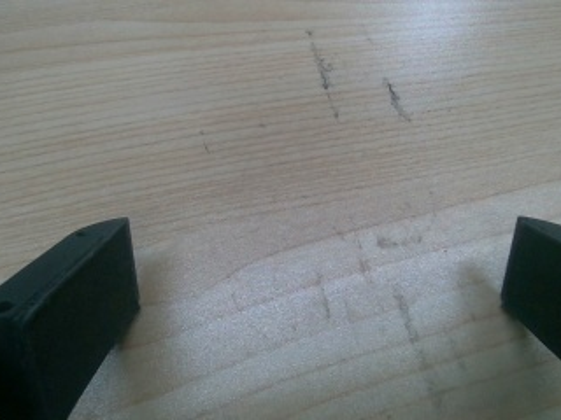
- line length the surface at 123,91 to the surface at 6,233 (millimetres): 57
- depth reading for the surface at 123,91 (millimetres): 128
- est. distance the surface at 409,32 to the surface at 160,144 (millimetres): 99
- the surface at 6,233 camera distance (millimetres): 105
